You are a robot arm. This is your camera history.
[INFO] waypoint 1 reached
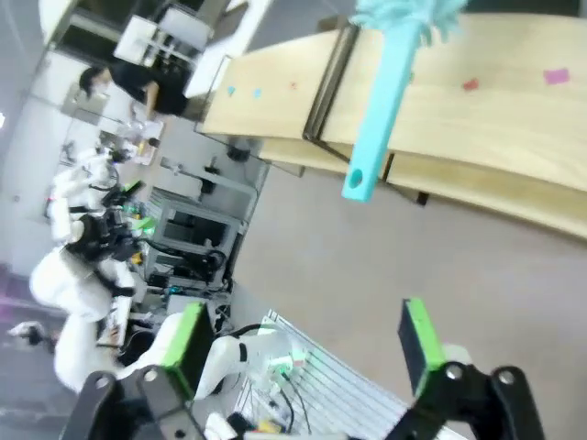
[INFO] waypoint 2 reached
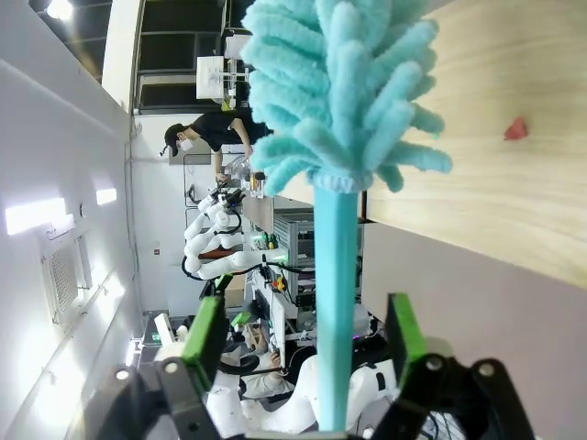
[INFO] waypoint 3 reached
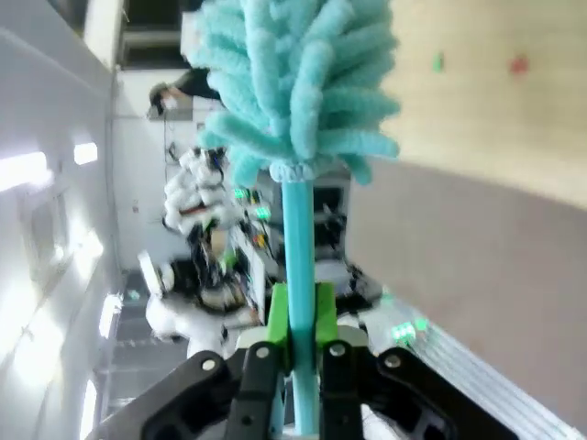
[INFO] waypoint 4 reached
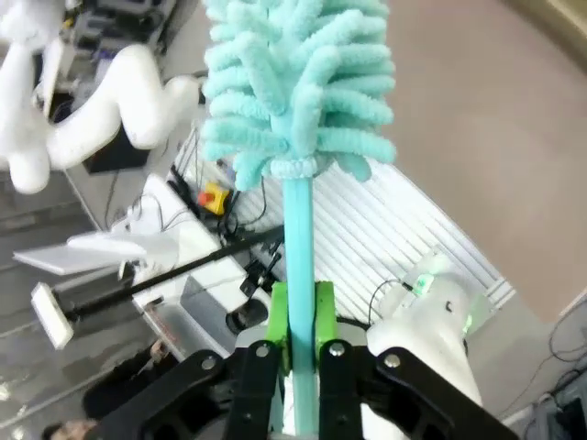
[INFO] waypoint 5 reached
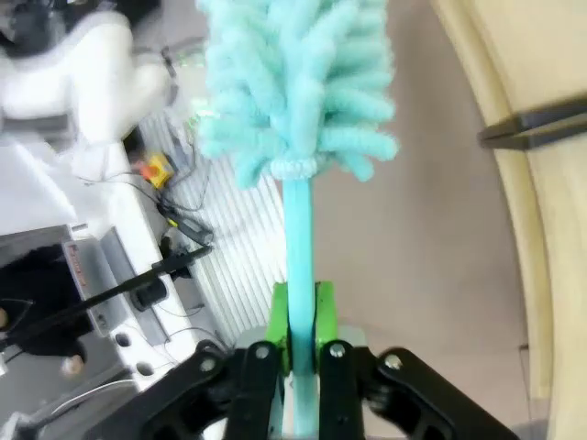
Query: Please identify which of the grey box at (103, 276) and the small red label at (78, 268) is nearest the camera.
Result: The small red label is closest.
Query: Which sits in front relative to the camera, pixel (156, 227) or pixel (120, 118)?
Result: Pretty sure it's pixel (120, 118).
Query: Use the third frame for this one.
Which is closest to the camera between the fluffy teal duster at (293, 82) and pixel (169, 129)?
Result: Pretty sure it's the fluffy teal duster at (293, 82).
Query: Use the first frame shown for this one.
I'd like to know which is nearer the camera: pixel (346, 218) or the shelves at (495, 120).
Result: It looks like the shelves at (495, 120) is nearer.
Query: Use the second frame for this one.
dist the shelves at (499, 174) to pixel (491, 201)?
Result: The distance is about 2.0 centimetres.
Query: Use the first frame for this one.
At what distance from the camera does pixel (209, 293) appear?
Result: Somewhere near 258.6 centimetres.
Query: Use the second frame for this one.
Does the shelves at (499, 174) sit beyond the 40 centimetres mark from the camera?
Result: No.
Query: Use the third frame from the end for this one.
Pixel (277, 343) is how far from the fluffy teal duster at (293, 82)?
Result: About 8.4 centimetres.
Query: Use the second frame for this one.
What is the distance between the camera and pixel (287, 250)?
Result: 235.6 centimetres.
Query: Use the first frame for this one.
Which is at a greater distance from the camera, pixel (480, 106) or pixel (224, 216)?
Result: Probably pixel (224, 216).
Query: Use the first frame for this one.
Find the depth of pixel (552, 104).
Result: It's roughly 22.5 centimetres from the lens.
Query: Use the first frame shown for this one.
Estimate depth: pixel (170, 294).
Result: 243.0 centimetres from the camera.
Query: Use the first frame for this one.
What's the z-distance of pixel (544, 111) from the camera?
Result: That's 23.2 centimetres.
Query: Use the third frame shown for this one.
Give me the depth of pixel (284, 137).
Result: Somewhere near 9.8 centimetres.
